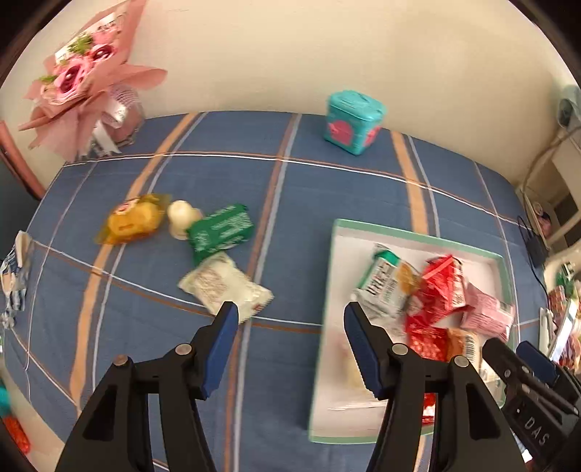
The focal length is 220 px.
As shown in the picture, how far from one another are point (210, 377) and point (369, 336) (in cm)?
6.3

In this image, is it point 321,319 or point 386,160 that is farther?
point 386,160

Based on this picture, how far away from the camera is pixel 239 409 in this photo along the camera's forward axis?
176 mm

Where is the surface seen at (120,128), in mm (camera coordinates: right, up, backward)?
(-353, 253, -312)

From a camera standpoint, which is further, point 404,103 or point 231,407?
point 404,103

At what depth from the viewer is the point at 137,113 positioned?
14.02 inches

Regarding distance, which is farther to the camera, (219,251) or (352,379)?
(219,251)

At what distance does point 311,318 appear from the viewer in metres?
0.222

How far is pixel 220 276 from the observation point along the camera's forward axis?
0.221 meters

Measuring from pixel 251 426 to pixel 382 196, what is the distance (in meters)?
0.329

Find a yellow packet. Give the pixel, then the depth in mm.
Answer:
[130, 222], 227 mm

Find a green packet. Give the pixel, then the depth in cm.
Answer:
(219,230), 23.6 cm

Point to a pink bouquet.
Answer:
(84,87)

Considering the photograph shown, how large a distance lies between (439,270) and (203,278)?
0.774 feet

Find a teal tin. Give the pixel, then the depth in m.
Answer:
[352,121], 0.282 m

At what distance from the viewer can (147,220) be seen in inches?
9.18

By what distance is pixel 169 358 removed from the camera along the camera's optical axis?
0.216 ft

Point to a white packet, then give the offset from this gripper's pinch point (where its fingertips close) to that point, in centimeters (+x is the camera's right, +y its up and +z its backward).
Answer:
(224, 287), offset (-6.4, -0.3, -8.4)

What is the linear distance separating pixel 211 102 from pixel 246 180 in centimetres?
28.5

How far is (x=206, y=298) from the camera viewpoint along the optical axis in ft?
0.687

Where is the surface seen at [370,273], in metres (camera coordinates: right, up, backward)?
(0.082, -0.025, -0.215)

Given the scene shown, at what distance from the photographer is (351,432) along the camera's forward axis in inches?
6.52
